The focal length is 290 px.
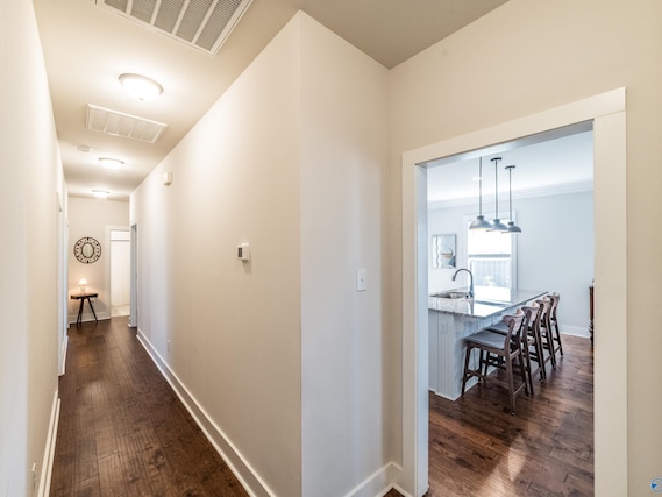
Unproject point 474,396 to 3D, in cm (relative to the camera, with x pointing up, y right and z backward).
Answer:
(-157, 152, -302)

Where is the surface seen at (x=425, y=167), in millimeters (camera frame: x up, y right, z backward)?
(524, 607, -1830)

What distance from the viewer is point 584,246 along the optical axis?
16.8 feet

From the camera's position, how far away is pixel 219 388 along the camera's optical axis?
2.26m

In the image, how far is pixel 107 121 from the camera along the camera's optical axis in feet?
8.75

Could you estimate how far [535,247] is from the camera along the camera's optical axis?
5.69 metres

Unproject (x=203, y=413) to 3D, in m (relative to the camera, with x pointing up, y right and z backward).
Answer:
(-1.43, -1.11, -2.48)

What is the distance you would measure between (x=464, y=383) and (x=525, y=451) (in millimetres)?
872

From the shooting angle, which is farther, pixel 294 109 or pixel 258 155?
pixel 258 155

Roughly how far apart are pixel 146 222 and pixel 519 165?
573cm

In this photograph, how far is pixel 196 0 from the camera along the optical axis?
4.47 feet

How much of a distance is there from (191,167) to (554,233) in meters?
6.28

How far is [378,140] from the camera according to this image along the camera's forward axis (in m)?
1.86

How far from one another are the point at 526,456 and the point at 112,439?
324cm

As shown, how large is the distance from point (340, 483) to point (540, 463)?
154 cm

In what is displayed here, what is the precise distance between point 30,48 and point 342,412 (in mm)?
2493

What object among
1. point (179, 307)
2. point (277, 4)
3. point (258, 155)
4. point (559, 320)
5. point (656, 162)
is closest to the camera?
point (656, 162)

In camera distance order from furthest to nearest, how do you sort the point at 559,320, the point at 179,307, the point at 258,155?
1. the point at 559,320
2. the point at 179,307
3. the point at 258,155

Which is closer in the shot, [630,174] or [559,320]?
[630,174]

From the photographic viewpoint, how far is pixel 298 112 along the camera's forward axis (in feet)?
4.78

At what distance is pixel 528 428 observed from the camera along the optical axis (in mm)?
2445

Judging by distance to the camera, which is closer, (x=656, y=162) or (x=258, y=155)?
(x=656, y=162)

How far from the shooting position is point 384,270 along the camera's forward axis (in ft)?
6.20
